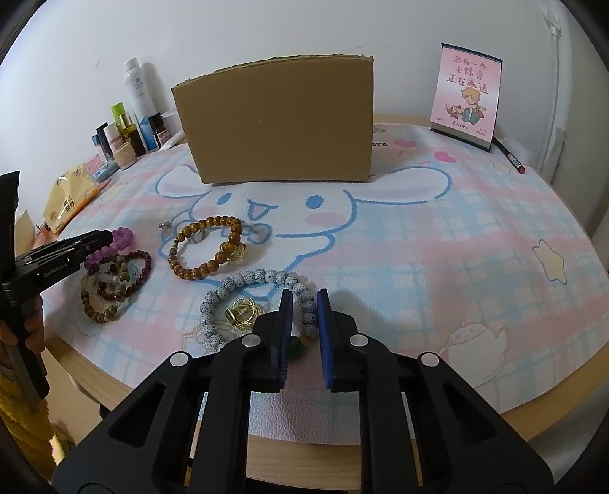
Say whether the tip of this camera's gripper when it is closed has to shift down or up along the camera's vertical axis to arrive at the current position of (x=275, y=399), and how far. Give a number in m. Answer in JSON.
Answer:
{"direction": "down", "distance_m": 0.042}

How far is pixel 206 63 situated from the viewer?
0.35 metres

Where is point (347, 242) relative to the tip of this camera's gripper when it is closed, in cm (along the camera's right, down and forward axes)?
(3.0, -3.5, 3.4)

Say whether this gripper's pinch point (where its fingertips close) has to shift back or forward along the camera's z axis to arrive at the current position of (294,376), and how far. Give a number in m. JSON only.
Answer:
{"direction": "back", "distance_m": 0.026}

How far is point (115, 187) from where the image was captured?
31.8 centimetres

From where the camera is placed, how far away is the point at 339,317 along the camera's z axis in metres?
0.09

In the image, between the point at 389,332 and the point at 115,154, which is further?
the point at 115,154

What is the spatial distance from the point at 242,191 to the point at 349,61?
154 mm

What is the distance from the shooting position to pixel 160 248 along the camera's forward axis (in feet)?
0.60

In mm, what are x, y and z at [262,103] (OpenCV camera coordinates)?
(-33, -111, 165)

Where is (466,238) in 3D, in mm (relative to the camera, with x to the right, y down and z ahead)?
(126, -2, 150)

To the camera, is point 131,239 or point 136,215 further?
point 136,215

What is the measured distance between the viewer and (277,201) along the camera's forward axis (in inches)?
8.09

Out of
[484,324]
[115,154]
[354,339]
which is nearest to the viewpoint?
[354,339]

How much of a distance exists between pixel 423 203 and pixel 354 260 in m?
0.09

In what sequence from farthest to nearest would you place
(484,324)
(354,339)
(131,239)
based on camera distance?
(131,239)
(484,324)
(354,339)

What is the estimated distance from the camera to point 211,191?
23.8 centimetres

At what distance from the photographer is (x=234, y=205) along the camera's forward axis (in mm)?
209

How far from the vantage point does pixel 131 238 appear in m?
0.19

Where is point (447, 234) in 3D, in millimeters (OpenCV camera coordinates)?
(110, -4, 156)

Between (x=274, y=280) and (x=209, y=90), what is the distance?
16.4cm

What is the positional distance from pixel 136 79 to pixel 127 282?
1.580 feet

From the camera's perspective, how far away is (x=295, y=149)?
195 millimetres

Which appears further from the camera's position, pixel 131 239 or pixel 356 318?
pixel 131 239

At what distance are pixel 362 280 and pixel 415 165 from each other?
0.544ft

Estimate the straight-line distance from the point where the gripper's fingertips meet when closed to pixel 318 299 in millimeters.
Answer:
19

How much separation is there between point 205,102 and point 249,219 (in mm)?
114
